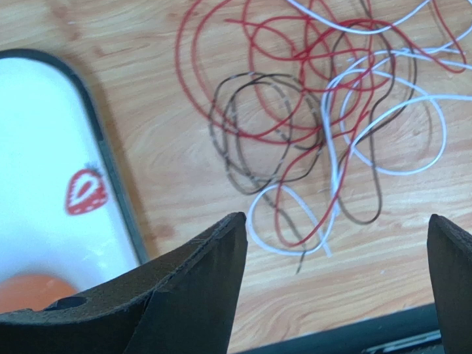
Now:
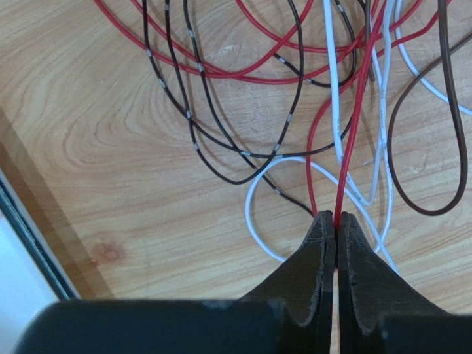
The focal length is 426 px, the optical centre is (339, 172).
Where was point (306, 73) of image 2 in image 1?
[292, 140]
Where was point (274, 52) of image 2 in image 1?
[276, 127]
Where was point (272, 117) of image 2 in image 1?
[270, 161]
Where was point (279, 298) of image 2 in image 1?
on the gripper
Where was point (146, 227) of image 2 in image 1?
[189, 217]
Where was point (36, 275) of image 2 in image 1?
[120, 240]
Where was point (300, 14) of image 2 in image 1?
[292, 110]
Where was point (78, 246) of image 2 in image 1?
[147, 225]
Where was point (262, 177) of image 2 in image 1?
[262, 195]
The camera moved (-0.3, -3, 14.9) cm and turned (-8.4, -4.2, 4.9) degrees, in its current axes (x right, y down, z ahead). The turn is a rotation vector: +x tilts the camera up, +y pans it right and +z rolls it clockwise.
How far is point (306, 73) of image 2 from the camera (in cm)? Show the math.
Match in image 1: (292, 140)
Lens distortion: small
Corrected for the turn = (292, 140) rotated by (8.4, 4.2, -4.9) degrees = (317, 79)
Shift in x = 317 - 306 = 11 px
Pixels from centre = 317 - 339 = -22 px
Depth = (focal length * move right - pixels from centre * move ahead) / shift = (426 * (-0.3) - (-22) * 14.9) / 11 = (-127.8 - (-327.8)) / 11 = 200 / 11 = 18.2 cm
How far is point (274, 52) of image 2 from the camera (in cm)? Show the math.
Match in image 1: (276, 127)
Lens distortion: small
Corrected for the turn = (276, 127) rotated by (8.4, 4.2, -4.9) degrees = (300, 67)
Shift in x = 300 - 274 = 26 px
Pixels from centre = 300 - 339 = -39 px
Depth = (focal length * move right - pixels from centre * move ahead) / shift = (426 * (-0.3) - (-39) * 14.9) / 26 = (-127.8 - (-581.1)) / 26 = 453.3 / 26 = 17.4 cm
